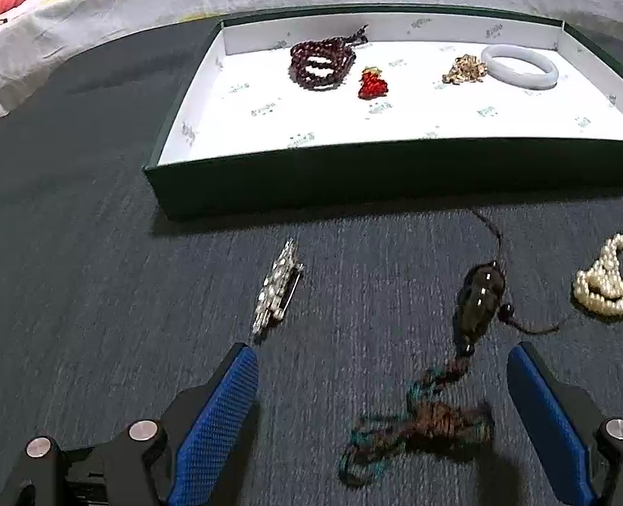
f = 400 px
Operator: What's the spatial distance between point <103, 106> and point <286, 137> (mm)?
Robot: About 193mm, straight-line.
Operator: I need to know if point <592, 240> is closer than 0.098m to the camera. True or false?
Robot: false
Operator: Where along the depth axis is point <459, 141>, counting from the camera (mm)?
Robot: Roughly 160mm.
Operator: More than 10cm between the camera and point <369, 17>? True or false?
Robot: true
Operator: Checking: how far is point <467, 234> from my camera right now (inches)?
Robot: Roughly 6.8in from the viewpoint.
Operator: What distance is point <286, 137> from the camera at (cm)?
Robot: Looks like 22.8cm.
